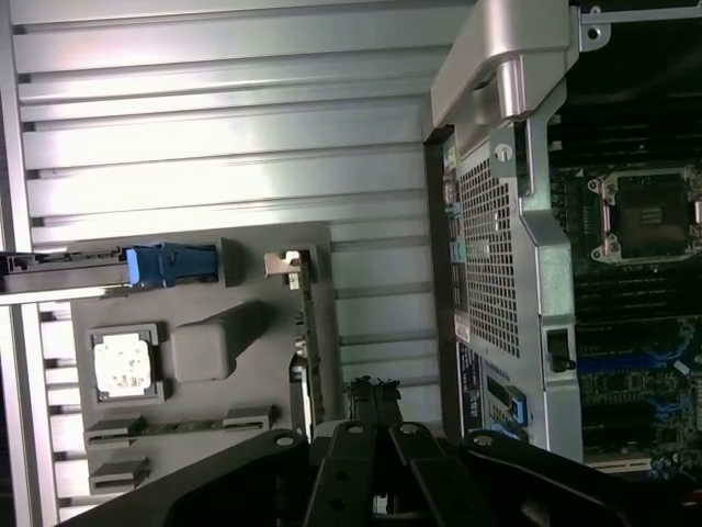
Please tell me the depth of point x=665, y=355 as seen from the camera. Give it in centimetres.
34.8
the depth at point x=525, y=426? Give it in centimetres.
22.1
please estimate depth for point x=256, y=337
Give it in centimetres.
34.1
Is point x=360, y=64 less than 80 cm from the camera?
yep
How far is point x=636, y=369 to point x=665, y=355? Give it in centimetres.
2.5
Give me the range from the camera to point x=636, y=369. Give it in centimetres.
35.0
